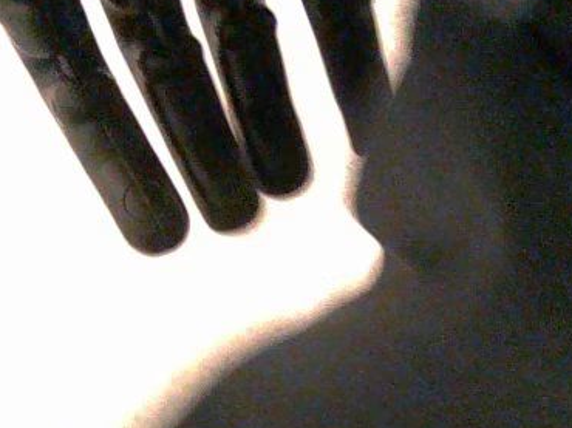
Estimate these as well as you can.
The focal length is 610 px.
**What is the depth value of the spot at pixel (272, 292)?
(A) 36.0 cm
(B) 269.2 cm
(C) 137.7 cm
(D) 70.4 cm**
D

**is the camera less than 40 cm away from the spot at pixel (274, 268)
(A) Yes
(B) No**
B

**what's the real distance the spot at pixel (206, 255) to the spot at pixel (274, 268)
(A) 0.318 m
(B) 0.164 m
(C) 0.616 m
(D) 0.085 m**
D

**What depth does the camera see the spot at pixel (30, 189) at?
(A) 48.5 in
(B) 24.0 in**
B

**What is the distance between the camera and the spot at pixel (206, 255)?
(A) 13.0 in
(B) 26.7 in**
B

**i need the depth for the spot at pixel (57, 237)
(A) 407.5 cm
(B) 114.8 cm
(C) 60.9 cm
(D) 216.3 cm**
C

